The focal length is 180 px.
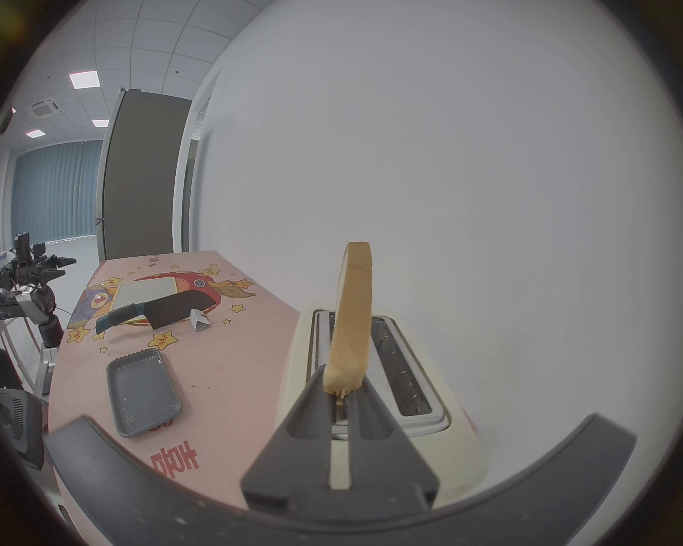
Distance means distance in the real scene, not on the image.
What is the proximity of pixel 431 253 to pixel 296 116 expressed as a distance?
20.50 inches

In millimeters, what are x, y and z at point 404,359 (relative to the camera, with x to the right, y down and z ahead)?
(58, 79, 152)

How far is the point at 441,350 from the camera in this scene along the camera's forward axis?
0.28 meters

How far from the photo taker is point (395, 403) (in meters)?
0.10

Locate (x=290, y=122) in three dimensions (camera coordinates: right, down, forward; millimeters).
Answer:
(-150, -445, 442)

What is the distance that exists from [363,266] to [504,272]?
0.26 m

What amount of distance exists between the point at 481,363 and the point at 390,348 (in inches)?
8.39

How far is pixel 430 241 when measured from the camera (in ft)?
0.91

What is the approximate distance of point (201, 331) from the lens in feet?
1.08

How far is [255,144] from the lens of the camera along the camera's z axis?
56.2cm

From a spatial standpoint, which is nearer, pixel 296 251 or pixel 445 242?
pixel 445 242

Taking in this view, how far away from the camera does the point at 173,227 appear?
76.24 inches

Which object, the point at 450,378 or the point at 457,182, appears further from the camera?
the point at 450,378

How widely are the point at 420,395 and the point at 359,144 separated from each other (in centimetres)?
41.5

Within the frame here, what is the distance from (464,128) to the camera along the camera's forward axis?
0.704 feet

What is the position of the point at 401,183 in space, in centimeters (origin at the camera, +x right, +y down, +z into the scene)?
(10.5, -15.3, 29.4)

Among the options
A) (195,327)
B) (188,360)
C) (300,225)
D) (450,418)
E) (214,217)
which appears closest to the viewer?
(450,418)

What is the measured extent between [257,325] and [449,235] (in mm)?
432

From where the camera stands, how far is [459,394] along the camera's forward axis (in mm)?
263

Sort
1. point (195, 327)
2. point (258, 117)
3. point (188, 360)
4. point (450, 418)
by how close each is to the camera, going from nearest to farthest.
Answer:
point (450, 418), point (188, 360), point (195, 327), point (258, 117)

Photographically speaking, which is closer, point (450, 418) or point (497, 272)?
point (450, 418)

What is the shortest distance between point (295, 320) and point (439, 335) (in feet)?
1.09

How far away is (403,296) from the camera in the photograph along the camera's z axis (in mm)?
312
